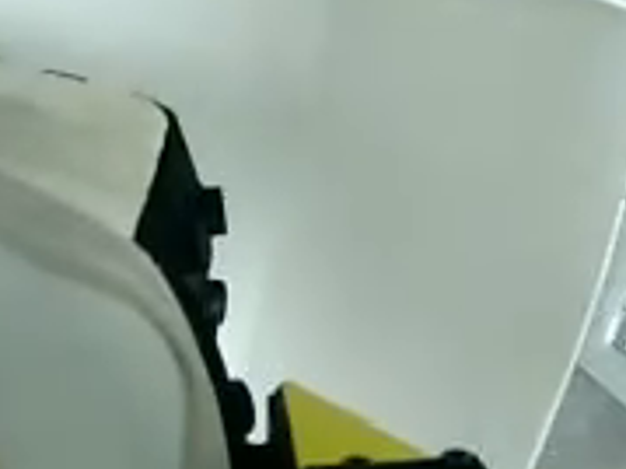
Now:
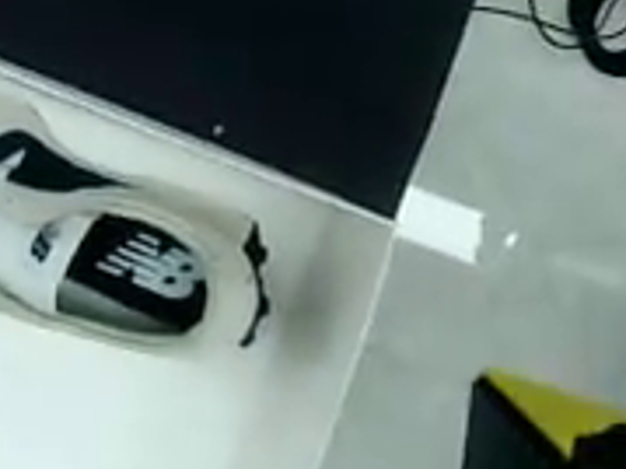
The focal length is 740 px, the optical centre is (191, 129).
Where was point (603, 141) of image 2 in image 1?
out of view
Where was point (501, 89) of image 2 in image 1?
out of view
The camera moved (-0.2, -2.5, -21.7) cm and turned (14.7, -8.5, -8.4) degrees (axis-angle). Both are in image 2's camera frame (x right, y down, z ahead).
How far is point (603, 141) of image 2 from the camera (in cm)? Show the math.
In image 1: out of view, so can't triangulate
Depth by eye ≈ 118.7 cm
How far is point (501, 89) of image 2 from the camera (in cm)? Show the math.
In image 1: out of view, so can't triangulate
Depth by eye ≈ 119.7 cm
